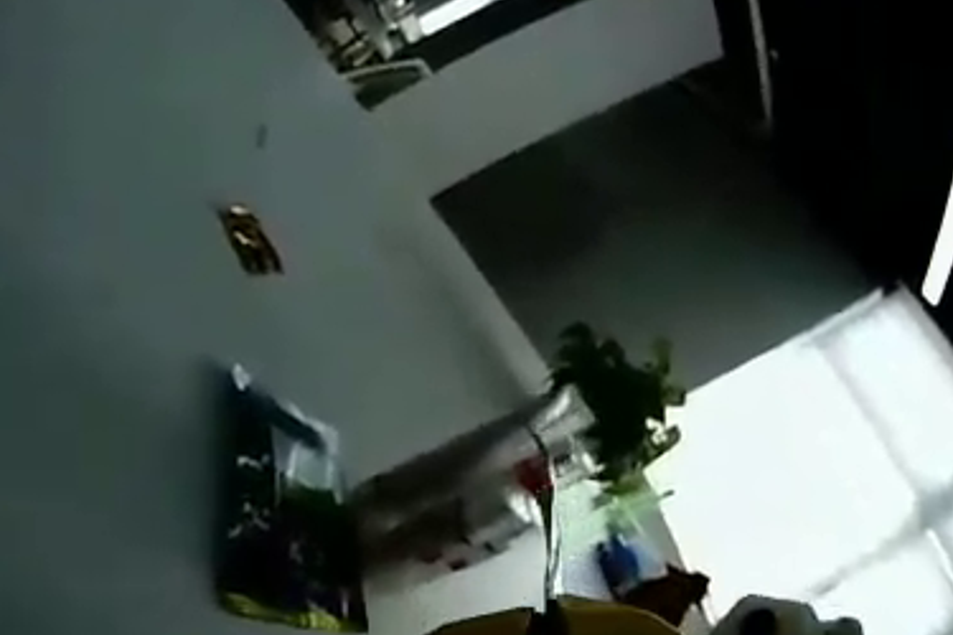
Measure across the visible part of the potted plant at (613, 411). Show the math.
Actual size ≈ 28.6 cm
Opposite edges: (599, 481), (626, 355)
Size in pixels = sqrt((626 - 599)^2 + (481 - 355)^2) = 129 px
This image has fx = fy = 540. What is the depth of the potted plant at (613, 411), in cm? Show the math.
Depth = focal length * actual size / size in pixels = 540 * 28.6 / 129 = 119.7 cm
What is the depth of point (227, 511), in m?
0.249
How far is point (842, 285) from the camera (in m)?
2.658
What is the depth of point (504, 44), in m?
2.548
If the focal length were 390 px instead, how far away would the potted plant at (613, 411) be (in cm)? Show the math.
Depth = focal length * actual size / size in pixels = 390 * 28.6 / 129 = 86.5 cm
